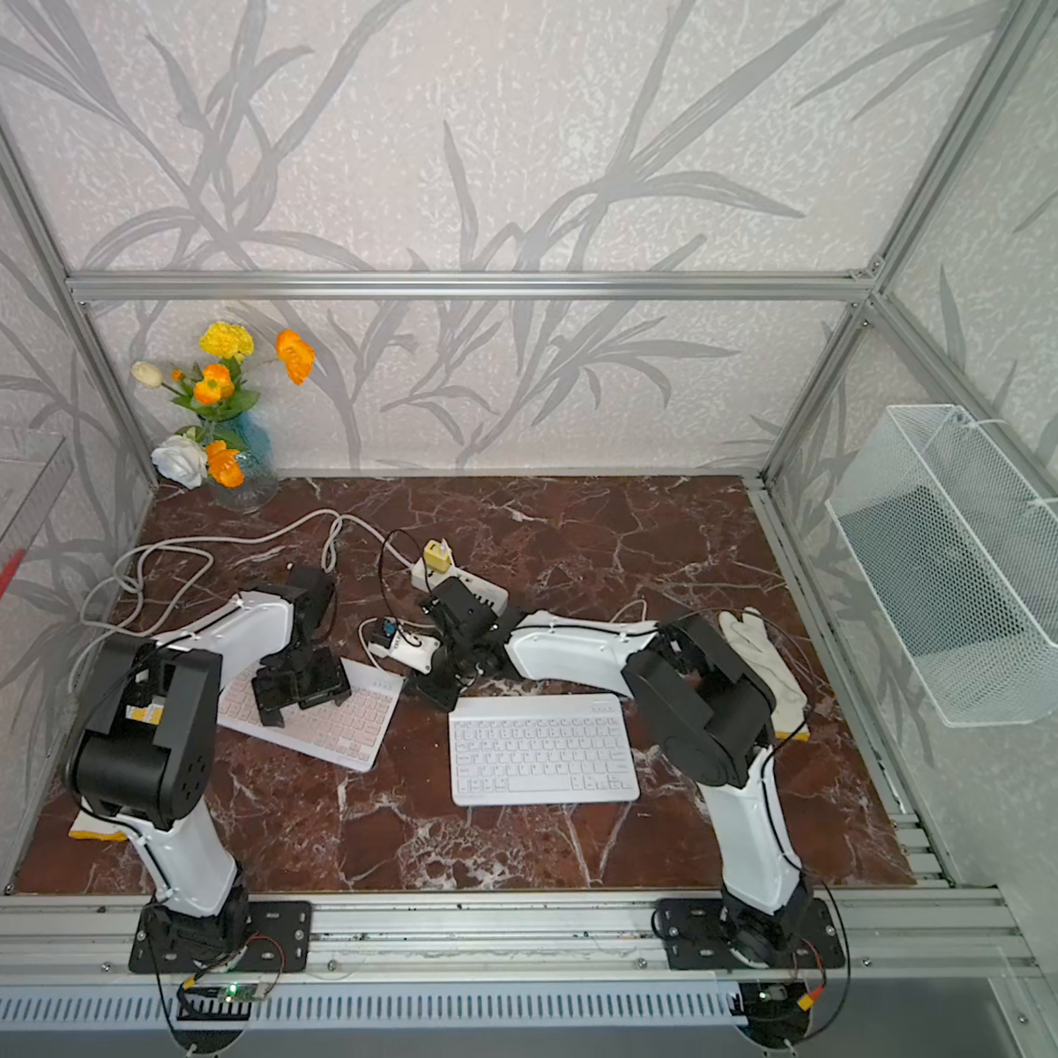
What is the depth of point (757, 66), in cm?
77.5
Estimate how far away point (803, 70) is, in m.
0.777
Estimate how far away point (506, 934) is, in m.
0.766
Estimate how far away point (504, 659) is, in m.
0.718
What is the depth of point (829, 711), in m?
0.937
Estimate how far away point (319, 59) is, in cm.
76.5
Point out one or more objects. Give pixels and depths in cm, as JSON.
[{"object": "flower bouquet in vase", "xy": [225, 450], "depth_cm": 90.4}, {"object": "power strip white cord", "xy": [315, 512], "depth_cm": 116.3}, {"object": "white wire mesh basket", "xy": [1017, 645], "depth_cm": 61.4}, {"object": "aluminium front rail", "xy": [895, 937], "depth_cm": 76.5}]
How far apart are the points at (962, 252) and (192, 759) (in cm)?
107.0
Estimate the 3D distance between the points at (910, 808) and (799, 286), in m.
0.749
